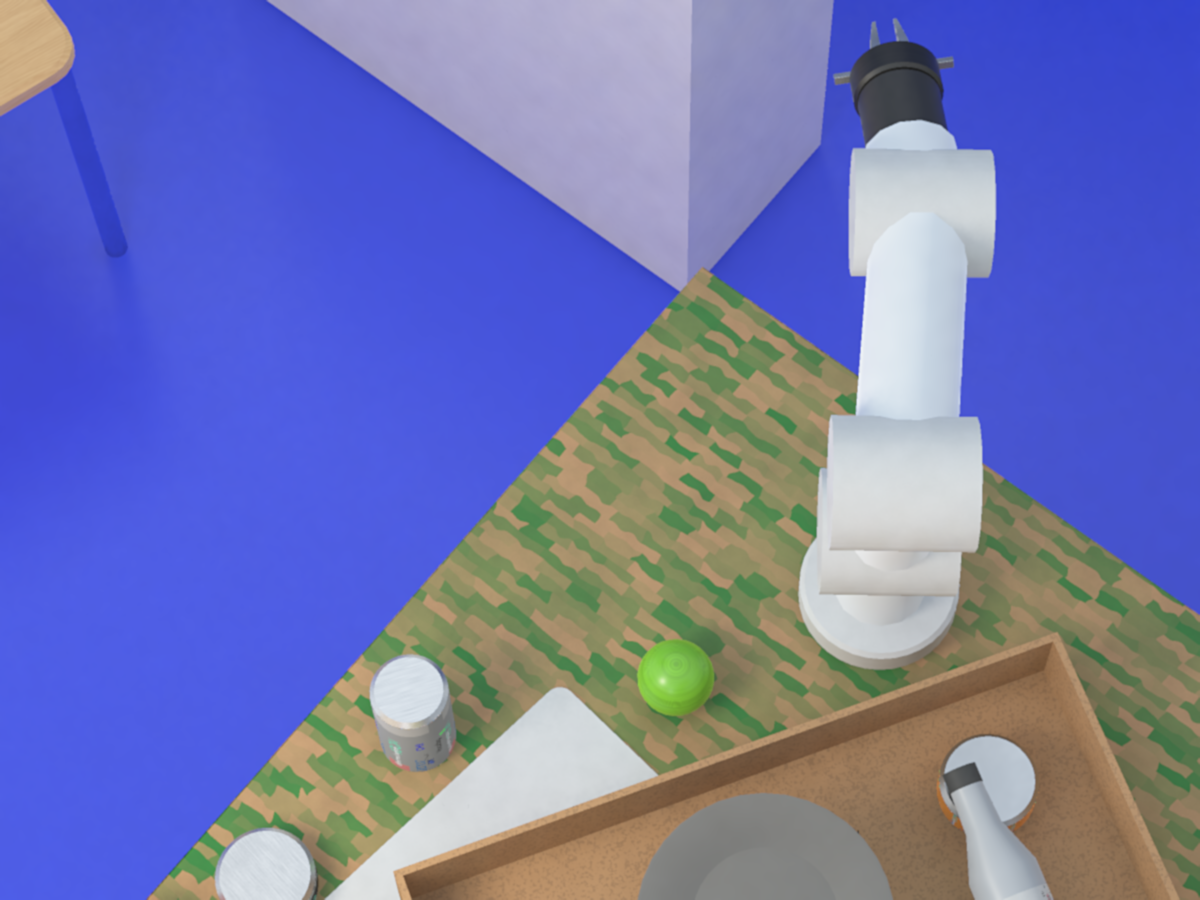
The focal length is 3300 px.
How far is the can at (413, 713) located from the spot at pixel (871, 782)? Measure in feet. 1.3
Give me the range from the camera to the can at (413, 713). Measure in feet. 9.0
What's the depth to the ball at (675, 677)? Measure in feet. 9.2
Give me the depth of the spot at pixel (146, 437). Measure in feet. 12.8
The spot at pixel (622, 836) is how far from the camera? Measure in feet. 9.3
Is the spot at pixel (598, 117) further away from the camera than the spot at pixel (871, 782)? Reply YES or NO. YES
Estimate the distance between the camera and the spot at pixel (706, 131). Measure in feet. 12.0
